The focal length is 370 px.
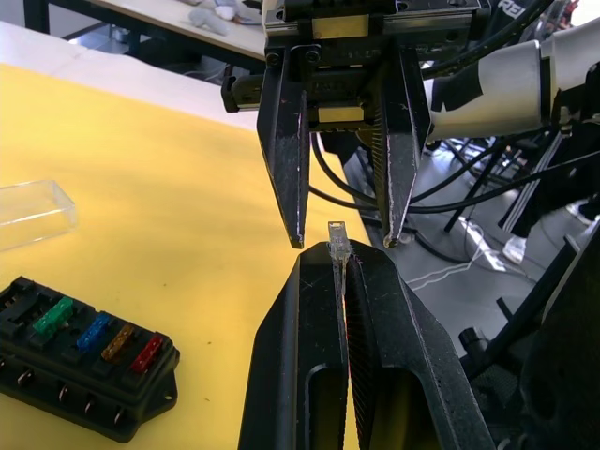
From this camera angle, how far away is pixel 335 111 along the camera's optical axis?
16.2 cm

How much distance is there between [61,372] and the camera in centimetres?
16.2

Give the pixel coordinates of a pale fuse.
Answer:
[337, 246]

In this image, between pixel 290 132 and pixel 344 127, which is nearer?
pixel 290 132

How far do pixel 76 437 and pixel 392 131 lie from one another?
0.194m

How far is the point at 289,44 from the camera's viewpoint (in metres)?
0.140

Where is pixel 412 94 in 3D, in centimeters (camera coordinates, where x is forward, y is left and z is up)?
(12.7, -3.8, 4.4)

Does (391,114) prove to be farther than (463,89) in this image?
No

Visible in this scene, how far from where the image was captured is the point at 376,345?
0.060 m

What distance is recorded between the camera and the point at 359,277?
74 millimetres

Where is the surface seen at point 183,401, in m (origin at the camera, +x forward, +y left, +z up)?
(0.198, 0.064, -0.097)

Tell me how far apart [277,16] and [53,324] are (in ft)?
0.554

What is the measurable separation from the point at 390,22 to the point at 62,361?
0.197 m

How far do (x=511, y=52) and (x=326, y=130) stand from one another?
18.2cm

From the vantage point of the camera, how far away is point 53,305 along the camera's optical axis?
0.185 m

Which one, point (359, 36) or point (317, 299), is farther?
point (359, 36)

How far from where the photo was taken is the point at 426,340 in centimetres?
6.3

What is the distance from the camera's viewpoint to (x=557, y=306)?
27.4cm
